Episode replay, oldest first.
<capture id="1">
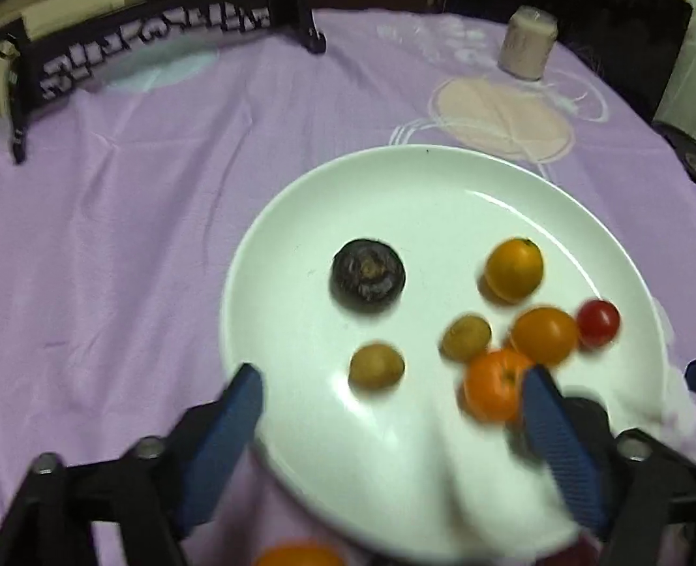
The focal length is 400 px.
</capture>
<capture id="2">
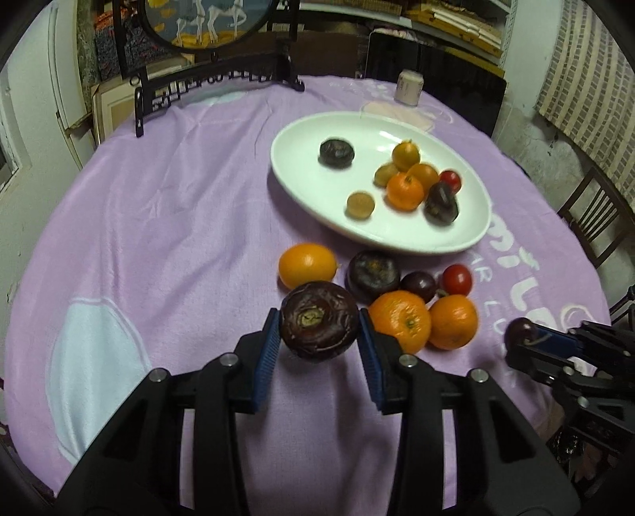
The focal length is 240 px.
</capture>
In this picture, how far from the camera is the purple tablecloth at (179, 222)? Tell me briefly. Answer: Close to 203 mm.
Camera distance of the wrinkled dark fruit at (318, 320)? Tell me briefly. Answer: Maybe 109 mm.
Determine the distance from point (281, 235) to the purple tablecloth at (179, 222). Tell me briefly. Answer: Roughly 101 mm.
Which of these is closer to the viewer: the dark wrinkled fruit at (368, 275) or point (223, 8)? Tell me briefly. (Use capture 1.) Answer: Looks like the dark wrinkled fruit at (368, 275).
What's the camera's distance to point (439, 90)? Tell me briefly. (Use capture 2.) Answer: Roughly 1513 mm from the viewpoint.
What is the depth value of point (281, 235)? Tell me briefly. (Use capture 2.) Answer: It's roughly 207 mm from the lens.
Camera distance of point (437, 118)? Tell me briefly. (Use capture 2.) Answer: The camera is 459 mm from point (437, 118).
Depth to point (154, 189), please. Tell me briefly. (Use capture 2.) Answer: About 233 mm.
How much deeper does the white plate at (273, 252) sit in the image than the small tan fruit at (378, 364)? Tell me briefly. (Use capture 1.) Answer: Approximately 36 mm.
